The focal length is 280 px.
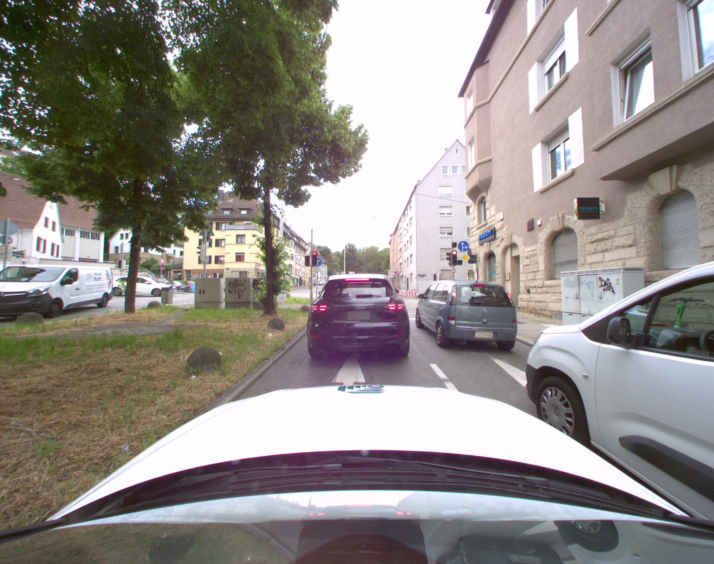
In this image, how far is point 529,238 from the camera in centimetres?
1161

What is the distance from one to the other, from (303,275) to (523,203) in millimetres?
64633

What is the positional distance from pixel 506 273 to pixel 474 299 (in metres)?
8.53

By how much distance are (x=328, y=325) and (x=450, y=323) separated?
277cm

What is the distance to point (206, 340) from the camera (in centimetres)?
593

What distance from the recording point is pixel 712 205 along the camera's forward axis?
546cm

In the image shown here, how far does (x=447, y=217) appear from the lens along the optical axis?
36.2 metres

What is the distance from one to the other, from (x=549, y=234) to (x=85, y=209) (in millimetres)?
16198

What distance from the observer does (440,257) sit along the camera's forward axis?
36.0m

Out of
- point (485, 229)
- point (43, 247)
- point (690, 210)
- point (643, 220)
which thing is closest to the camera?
point (690, 210)

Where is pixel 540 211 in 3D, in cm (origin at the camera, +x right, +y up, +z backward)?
(704, 266, -1085)

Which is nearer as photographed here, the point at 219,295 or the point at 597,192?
the point at 597,192

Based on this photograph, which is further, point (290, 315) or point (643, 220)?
point (290, 315)

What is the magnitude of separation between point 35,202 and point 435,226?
47622 mm

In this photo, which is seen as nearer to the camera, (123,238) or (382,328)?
(382,328)

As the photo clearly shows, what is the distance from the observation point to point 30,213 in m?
31.9

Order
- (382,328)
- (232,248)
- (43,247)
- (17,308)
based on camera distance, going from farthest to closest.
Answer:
(232,248) → (43,247) → (17,308) → (382,328)

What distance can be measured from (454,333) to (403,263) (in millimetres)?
44563

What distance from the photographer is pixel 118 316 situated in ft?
30.7

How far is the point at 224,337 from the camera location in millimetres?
6380

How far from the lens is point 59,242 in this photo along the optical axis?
38.0 metres

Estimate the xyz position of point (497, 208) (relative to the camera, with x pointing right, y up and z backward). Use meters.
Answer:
(7.14, 3.69, -14.40)

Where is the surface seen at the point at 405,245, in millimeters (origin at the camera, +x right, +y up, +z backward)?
(8302, 6338, -49078)
